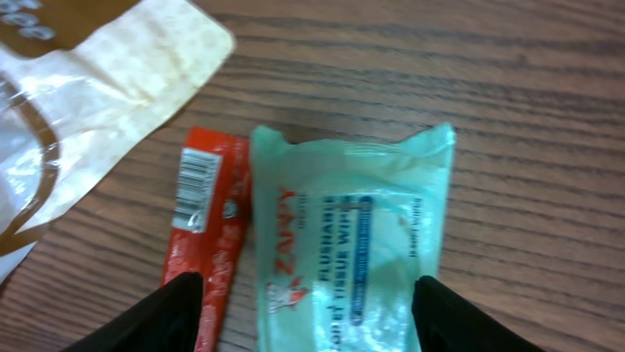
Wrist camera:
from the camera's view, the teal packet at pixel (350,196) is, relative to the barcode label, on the right.
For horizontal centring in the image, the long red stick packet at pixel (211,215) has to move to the right.
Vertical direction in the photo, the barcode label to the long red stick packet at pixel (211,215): down.
